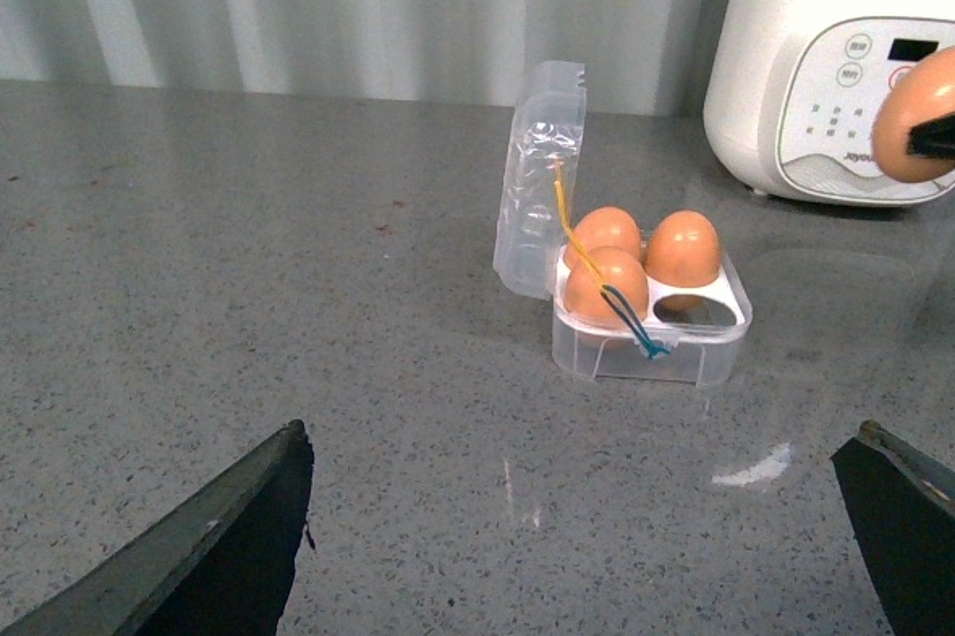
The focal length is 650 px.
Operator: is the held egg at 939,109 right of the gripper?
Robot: yes
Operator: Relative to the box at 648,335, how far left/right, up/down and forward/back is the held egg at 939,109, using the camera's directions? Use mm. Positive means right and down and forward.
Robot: +98, -89, -66
